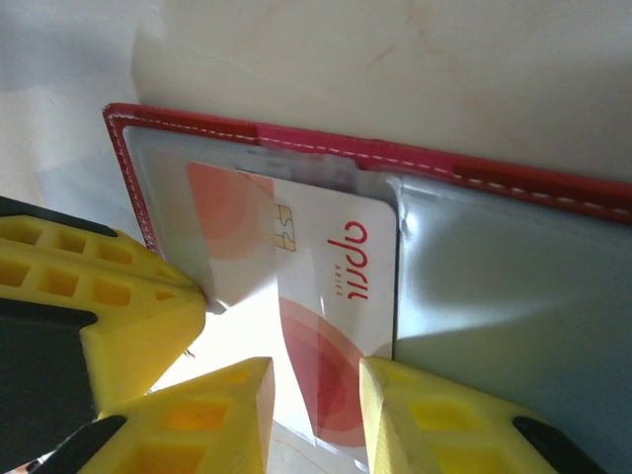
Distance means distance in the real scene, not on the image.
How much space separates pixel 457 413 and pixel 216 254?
0.242 feet

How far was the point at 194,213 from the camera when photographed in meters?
0.11

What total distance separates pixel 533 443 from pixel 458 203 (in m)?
0.04

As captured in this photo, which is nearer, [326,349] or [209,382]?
[209,382]

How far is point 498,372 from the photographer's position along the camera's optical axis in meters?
0.07

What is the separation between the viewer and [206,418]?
7.2cm

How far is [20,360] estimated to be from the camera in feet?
0.28

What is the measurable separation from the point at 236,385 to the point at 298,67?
62 millimetres

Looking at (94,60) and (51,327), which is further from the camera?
(94,60)

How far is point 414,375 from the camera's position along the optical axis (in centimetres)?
7.9

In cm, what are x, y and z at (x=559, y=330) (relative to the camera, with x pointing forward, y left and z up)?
(6.3, -4.0, -1.5)

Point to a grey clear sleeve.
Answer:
[493, 306]

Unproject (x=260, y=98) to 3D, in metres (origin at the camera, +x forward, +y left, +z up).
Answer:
(0.081, 0.011, 0.029)

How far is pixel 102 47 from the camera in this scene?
0.11 m

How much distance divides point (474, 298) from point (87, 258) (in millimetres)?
102

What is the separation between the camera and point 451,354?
79 mm

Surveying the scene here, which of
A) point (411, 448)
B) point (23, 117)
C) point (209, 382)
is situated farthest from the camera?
point (23, 117)

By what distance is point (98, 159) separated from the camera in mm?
144
